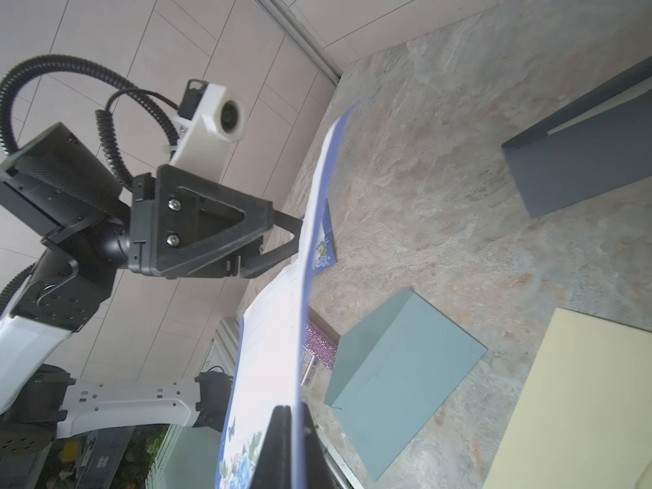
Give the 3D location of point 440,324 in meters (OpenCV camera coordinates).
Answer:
(0.150, 0.102, 0.388)

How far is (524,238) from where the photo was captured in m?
0.363

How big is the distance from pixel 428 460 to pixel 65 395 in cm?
49.0

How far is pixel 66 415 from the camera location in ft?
1.035

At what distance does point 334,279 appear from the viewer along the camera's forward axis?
54.4cm

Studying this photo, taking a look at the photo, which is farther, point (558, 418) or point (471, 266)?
point (471, 266)

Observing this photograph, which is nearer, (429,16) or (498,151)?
(498,151)

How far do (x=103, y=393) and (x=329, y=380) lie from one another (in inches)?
14.05

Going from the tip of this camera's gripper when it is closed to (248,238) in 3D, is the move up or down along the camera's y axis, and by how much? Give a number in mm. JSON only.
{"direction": "up", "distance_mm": 59}

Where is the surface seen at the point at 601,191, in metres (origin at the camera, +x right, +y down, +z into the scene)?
(0.283, -0.051, 0.335)

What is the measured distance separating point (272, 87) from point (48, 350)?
70.0 centimetres

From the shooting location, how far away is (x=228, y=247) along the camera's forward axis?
17.7 centimetres

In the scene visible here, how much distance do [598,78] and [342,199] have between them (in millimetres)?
373

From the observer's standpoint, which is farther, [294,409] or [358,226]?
[358,226]

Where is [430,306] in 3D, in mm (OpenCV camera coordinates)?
(143, 82, 405)

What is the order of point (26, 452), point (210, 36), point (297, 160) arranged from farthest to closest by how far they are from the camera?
1. point (297, 160)
2. point (210, 36)
3. point (26, 452)

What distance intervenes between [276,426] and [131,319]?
74.3cm

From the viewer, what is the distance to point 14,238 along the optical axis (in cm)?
47.6

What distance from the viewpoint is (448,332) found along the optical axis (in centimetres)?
37.7

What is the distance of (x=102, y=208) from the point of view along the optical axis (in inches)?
8.12

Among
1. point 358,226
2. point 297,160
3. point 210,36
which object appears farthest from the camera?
point 297,160

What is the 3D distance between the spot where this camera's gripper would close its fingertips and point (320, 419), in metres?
0.428

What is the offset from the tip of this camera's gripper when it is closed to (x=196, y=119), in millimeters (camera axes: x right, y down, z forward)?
(-90, -147, 118)

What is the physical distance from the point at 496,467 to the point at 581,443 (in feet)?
0.254

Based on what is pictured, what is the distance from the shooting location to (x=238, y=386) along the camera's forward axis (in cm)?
13.8

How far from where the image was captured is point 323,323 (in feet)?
1.718

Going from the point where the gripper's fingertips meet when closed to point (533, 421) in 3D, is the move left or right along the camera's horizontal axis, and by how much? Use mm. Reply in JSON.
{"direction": "right", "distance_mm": 217}
